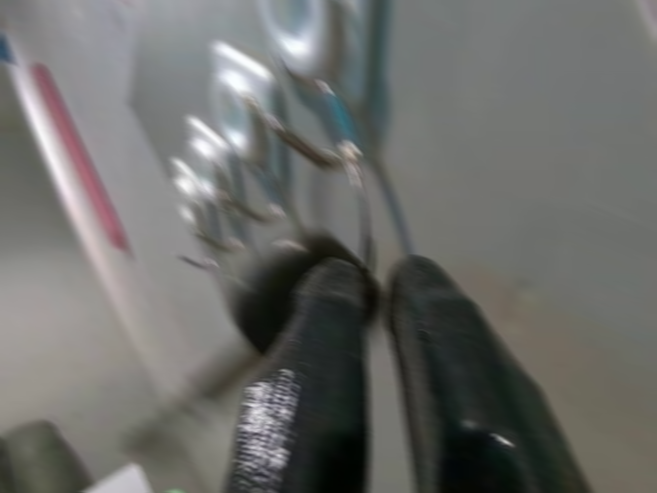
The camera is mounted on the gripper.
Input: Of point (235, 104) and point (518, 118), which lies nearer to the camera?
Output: Point (518, 118)
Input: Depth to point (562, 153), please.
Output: About 7.6 cm
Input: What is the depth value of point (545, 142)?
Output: About 7.8 cm
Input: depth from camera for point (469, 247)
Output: About 9.9 cm
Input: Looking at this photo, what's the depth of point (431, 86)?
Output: About 9.4 cm
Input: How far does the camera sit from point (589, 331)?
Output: About 8.2 cm
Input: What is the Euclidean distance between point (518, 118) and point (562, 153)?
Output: About 1.0 cm
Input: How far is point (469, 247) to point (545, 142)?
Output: About 2.8 cm
